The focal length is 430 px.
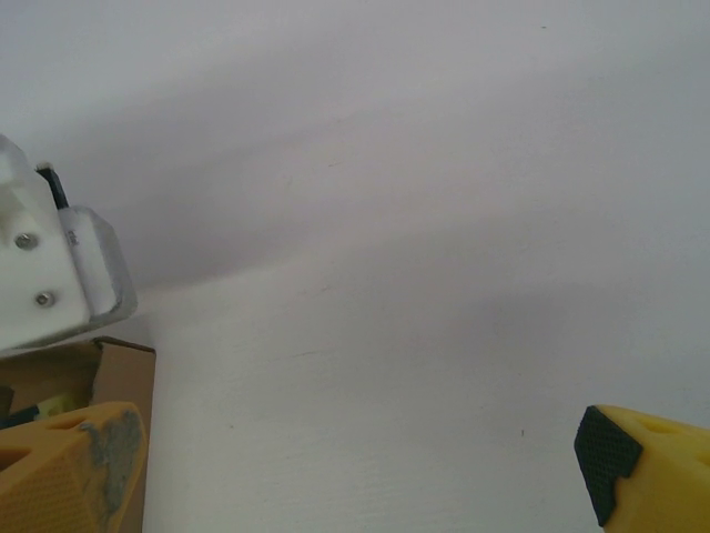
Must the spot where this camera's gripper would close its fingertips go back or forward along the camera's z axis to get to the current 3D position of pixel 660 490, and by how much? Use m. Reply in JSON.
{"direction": "back", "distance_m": 0.024}

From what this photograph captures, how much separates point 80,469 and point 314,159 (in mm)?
222

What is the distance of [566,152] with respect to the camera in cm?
22.6

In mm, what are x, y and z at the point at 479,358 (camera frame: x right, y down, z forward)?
(56, 42, 199)

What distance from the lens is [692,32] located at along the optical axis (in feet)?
0.76

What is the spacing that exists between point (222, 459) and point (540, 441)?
0.15 meters

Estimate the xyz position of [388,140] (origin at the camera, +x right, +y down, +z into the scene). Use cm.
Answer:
(1.9, -7.6, 26.1)

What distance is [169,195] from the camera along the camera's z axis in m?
0.29

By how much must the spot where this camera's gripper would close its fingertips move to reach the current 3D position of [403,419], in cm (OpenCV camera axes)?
(2.0, 3.5, 10.5)

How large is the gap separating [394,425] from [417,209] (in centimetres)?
11.3

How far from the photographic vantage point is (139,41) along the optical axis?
0.38 meters

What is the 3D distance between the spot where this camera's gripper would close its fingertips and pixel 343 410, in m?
0.12

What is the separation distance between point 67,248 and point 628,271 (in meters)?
0.23

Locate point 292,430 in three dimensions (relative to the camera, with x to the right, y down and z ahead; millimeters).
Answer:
(-32, 80, 211)

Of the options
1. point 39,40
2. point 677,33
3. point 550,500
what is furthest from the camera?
point 39,40

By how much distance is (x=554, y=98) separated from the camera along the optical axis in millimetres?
241

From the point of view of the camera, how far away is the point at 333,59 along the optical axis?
0.986 ft

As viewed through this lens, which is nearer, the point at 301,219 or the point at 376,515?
the point at 376,515

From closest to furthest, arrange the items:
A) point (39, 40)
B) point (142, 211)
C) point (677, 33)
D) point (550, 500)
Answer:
point (550, 500), point (677, 33), point (142, 211), point (39, 40)

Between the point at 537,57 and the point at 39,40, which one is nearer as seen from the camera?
the point at 537,57

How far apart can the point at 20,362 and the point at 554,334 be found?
0.879 ft

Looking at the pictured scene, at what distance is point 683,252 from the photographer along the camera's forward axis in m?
0.19

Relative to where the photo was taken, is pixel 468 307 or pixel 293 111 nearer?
pixel 468 307

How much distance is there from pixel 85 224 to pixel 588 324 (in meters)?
0.21

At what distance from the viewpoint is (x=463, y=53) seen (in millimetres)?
270

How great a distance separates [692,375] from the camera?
174mm

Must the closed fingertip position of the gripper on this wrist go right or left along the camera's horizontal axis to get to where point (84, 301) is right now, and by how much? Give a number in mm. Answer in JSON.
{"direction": "left", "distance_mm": 94}
